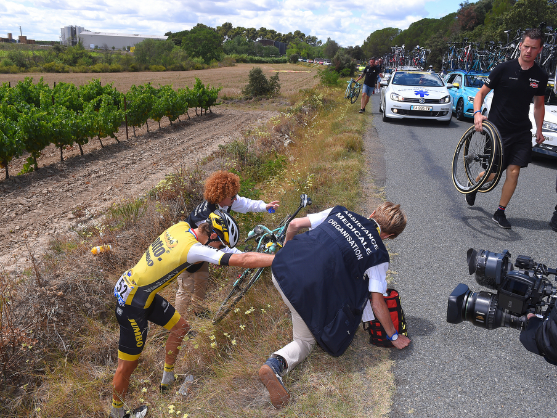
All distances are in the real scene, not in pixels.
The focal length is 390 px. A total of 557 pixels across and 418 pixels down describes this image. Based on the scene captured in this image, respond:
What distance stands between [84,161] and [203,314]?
9648 millimetres

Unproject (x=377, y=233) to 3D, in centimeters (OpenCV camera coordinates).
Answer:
(70, 18, 276)

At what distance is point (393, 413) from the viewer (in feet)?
8.01

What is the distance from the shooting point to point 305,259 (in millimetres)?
2618

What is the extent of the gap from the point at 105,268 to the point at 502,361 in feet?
15.0

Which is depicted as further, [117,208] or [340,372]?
[117,208]

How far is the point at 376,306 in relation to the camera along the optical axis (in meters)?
2.77

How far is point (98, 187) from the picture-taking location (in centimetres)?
999

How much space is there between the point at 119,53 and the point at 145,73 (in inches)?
1068

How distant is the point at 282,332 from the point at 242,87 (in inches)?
1173

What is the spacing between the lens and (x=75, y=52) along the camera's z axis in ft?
204

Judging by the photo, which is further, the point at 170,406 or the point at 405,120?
the point at 405,120

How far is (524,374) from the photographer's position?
2.66 meters

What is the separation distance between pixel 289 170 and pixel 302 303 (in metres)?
5.65

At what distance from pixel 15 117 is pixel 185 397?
11.7 metres

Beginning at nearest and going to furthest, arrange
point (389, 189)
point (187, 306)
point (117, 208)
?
point (187, 306)
point (389, 189)
point (117, 208)

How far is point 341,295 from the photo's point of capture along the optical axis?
2672 mm

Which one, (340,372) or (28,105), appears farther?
(28,105)

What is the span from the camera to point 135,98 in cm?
1483

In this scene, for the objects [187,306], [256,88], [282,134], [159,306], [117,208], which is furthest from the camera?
[256,88]

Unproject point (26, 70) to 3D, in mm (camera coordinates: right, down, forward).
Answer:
(-32221, -17672, 50075)

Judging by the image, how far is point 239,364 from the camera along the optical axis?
3.10 metres

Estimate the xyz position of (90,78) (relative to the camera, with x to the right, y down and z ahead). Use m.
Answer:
(-16.38, -11.34, 34.07)
